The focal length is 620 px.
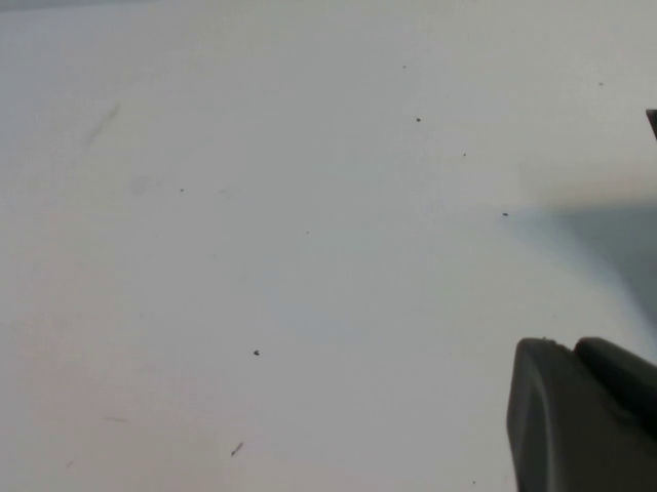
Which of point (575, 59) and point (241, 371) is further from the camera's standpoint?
point (575, 59)

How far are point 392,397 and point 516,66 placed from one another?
0.263 meters

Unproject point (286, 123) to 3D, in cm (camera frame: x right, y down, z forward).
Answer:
(-2.4, -8.5, 40.0)

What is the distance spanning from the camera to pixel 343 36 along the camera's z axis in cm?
47.2

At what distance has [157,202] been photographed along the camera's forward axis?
1.184ft

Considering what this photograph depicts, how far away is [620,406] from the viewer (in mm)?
86

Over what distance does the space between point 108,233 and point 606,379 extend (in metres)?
0.303

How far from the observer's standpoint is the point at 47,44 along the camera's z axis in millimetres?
515

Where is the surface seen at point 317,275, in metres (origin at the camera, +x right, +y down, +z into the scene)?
(-0.003, 0.011, 0.312)

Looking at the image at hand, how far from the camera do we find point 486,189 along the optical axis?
33.9cm

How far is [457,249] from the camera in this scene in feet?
1.027

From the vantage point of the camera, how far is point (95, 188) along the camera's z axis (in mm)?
375

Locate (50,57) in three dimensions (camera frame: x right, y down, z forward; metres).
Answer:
(-0.218, -0.157, 0.499)

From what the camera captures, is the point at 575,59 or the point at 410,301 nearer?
the point at 410,301

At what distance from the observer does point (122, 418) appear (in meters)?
0.270

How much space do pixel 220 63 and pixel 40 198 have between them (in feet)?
0.550

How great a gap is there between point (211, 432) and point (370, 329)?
8.3 centimetres

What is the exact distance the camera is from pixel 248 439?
256 millimetres

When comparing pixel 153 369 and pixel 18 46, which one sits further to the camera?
pixel 18 46

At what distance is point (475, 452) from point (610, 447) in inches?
7.06

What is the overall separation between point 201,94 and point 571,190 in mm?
251
